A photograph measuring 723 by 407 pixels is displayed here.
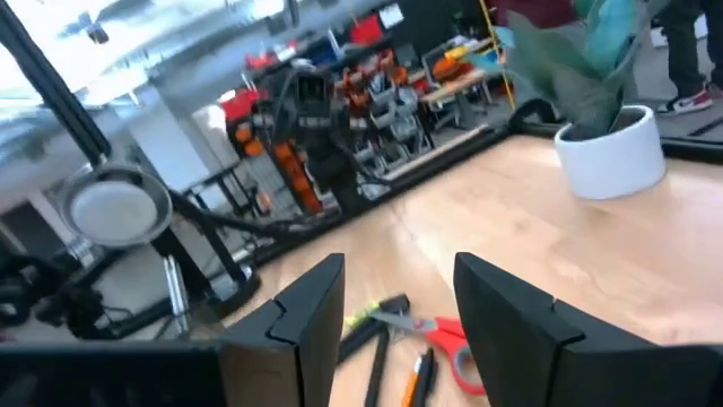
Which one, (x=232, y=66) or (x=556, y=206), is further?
(x=232, y=66)

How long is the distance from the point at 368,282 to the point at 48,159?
17.292 ft

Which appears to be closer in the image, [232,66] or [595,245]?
[595,245]

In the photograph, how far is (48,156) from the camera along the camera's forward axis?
4.196 meters

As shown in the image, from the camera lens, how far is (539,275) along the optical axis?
357 millimetres

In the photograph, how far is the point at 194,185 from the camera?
4686mm

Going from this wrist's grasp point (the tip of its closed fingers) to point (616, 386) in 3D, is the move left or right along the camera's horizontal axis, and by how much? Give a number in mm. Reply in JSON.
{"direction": "right", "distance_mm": 22}

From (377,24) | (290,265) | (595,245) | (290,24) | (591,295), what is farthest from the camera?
(290,24)

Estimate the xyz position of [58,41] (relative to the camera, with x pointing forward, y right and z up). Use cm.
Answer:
(410.2, -347.7, 186.7)

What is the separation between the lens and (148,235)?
0.512 meters

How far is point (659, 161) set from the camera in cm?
39.3

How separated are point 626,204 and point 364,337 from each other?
12.50 inches

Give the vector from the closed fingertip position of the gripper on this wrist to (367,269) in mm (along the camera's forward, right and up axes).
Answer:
(422, -4, -75)

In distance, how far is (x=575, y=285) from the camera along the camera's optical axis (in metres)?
0.324

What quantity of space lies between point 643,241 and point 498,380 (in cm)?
34.3

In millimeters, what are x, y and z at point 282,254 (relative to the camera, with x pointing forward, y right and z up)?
(746, -164, -102)

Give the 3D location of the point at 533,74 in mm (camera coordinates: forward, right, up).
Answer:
(379, 179, 137)

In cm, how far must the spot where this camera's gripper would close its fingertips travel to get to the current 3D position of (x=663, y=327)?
25.7

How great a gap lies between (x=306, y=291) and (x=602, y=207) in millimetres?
433

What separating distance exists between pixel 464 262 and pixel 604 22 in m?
0.402

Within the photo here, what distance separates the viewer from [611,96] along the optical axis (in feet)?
1.226

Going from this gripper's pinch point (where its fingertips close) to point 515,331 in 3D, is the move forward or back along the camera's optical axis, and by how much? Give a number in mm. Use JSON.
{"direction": "back", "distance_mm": 39}

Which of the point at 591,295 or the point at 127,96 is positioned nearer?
the point at 591,295

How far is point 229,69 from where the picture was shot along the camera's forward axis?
4441mm

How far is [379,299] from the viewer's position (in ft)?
1.475

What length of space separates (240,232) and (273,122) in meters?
0.302

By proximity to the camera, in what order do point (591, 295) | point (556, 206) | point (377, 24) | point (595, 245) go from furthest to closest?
point (377, 24) → point (556, 206) → point (595, 245) → point (591, 295)
